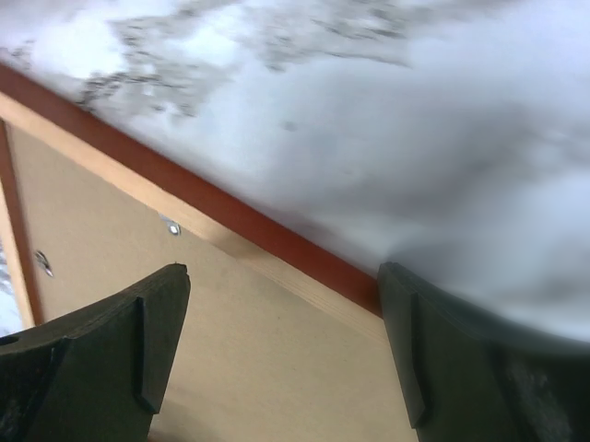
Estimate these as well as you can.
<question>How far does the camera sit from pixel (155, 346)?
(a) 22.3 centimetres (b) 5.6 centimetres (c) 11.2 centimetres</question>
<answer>(c)</answer>
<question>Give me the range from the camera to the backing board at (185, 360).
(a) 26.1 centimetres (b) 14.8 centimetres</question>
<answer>(a)</answer>
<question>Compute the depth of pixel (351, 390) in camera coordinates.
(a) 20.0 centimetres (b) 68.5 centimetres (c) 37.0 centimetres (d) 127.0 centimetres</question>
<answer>(a)</answer>
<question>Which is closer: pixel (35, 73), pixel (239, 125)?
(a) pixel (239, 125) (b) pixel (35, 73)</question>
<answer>(a)</answer>
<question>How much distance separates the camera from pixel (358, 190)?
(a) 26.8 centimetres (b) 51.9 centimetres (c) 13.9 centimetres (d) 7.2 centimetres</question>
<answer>(c)</answer>
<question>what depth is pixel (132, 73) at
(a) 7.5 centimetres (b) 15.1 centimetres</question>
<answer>(b)</answer>
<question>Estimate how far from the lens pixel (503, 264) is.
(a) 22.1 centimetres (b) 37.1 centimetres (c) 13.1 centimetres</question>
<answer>(c)</answer>
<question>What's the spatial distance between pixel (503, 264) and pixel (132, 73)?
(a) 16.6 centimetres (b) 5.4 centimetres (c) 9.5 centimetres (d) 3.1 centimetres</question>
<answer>(a)</answer>
